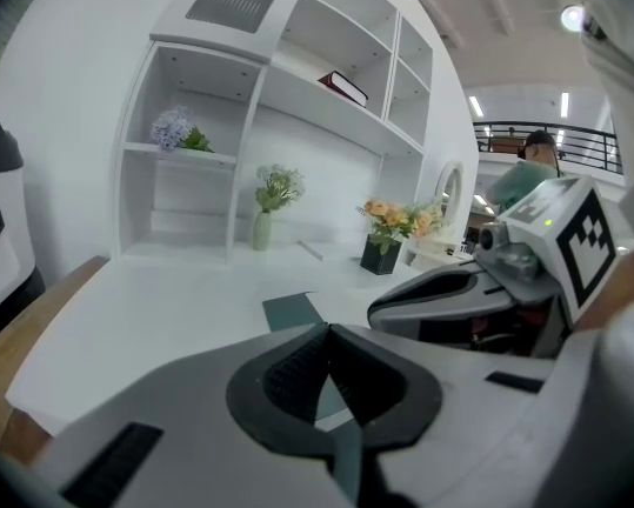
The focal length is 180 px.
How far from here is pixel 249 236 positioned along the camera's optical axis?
26.17 inches

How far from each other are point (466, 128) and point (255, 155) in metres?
2.190

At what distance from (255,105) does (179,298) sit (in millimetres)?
441

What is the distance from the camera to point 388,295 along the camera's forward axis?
150 mm

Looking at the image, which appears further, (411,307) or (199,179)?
(199,179)

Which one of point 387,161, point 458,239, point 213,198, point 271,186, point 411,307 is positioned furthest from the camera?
point 458,239

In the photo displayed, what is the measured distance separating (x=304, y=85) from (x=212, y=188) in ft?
1.456

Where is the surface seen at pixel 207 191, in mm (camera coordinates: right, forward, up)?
(-383, 544, 211)

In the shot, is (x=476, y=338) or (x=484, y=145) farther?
(x=484, y=145)

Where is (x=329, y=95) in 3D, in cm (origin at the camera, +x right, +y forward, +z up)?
(3.2, 39.3, 45.0)

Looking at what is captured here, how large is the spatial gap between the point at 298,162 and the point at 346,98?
1.046ft

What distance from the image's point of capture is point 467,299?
0.096 meters

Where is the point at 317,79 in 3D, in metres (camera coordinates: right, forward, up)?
(-0.011, 0.540, 0.724)

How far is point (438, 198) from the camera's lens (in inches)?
49.13

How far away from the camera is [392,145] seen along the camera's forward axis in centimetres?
65.4

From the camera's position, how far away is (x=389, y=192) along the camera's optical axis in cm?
82.1

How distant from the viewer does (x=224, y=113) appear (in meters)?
0.459

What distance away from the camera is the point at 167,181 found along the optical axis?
0.466 meters

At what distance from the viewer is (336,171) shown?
75.7 cm

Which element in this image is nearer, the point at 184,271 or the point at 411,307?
the point at 411,307

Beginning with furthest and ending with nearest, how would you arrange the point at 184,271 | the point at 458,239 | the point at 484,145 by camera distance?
1. the point at 484,145
2. the point at 458,239
3. the point at 184,271

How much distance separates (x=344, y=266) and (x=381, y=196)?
497 millimetres

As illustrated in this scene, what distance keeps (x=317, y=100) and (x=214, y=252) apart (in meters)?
0.555
